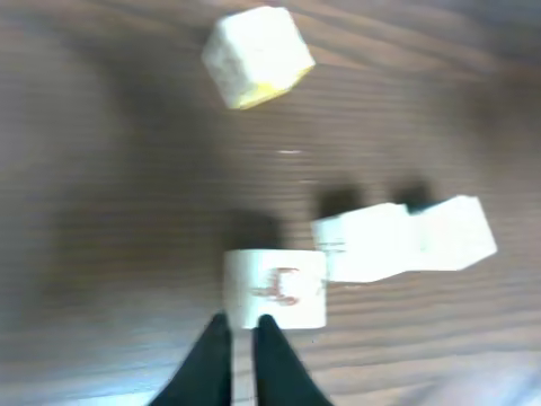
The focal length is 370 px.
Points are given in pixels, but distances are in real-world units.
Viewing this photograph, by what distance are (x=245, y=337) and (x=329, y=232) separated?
0.208 feet

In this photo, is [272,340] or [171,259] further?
[171,259]

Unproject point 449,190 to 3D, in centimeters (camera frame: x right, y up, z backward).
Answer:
(10.9, 0.8, -23.3)

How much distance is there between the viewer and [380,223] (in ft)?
0.561

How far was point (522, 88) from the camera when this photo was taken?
0.280 m

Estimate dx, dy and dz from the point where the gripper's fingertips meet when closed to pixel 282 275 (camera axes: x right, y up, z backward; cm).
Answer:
(1.3, 0.5, -5.0)

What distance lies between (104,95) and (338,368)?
6.74 inches

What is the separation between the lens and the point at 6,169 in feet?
0.456

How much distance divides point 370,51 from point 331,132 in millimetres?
64

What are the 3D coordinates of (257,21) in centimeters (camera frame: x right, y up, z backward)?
(-0.6, 8.0, -16.1)

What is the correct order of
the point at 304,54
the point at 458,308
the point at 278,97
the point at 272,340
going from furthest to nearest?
the point at 458,308, the point at 278,97, the point at 304,54, the point at 272,340

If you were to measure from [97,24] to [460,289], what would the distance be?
24.0 centimetres

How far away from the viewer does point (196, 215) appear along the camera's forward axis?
167 millimetres

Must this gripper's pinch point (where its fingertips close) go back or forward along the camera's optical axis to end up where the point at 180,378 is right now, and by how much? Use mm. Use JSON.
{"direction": "back", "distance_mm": 34}

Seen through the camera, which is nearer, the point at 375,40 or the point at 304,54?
the point at 304,54

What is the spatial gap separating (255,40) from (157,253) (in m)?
0.103

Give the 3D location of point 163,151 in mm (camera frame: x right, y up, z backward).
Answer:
(-49, 24, -166)

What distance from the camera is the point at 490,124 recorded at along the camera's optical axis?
0.259 metres

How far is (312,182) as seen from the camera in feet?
0.639

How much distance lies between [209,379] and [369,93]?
7.81 inches

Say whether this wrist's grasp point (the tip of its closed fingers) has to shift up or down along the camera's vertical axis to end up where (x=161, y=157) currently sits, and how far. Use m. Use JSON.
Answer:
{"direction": "up", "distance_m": 0.055}

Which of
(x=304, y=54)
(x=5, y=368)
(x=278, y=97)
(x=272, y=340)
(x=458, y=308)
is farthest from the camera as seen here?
(x=458, y=308)

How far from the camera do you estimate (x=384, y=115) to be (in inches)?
8.77

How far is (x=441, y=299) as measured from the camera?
0.705 ft

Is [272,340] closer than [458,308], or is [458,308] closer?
[272,340]

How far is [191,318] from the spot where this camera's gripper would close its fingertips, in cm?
7.1

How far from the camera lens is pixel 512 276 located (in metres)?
0.241
